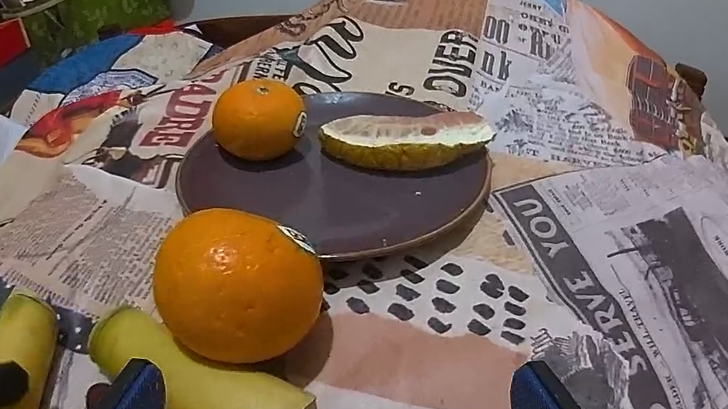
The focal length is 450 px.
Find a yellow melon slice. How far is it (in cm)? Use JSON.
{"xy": [407, 141], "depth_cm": 26.5}
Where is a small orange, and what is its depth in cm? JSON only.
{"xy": [258, 119], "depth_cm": 27.4}
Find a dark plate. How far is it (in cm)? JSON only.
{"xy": [349, 209], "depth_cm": 25.8}
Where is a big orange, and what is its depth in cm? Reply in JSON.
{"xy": [237, 285], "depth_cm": 14.7}
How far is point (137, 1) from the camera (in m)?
1.36
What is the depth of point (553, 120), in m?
0.34
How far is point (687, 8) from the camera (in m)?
0.95
